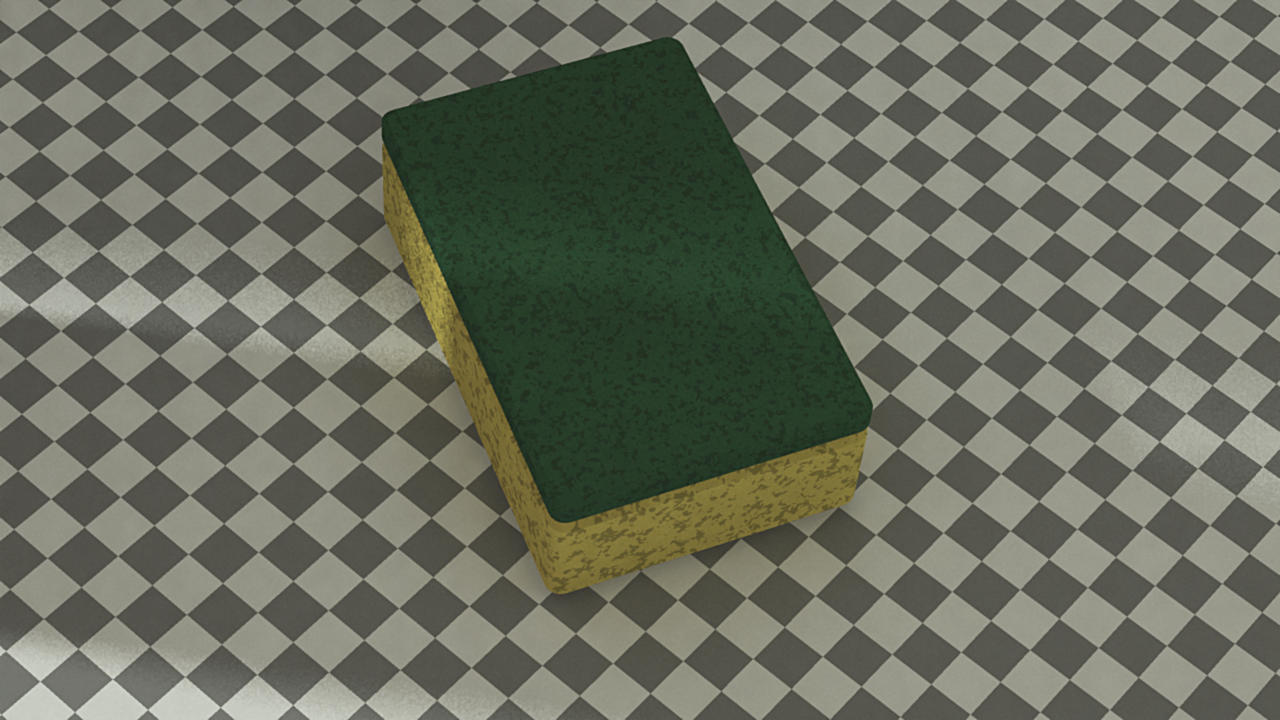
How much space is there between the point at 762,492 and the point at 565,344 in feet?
0.133

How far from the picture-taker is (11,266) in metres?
0.506

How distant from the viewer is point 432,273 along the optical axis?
48.7 centimetres

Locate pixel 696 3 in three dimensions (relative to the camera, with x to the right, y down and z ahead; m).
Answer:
(0.011, -0.068, 0.551)

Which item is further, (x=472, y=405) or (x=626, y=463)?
(x=472, y=405)

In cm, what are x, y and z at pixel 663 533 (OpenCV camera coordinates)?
(0.4, 2.8, 46.8)

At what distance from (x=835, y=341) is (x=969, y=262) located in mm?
57

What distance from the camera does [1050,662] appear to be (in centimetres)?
47.2

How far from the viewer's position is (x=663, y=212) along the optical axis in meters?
0.484

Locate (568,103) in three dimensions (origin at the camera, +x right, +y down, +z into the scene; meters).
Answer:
(-0.012, -0.044, 0.497)

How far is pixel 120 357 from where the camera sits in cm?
49.6

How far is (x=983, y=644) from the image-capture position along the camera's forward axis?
0.473 metres

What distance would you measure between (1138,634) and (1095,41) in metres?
0.130

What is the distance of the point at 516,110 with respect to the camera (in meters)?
0.495

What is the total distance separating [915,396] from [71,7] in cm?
17.6

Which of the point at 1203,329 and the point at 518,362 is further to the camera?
the point at 1203,329

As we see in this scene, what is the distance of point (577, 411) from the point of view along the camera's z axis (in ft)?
1.509

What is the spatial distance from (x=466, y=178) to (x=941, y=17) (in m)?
0.115

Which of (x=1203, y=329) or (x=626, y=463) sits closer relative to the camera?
(x=626, y=463)

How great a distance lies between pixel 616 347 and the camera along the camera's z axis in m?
0.467
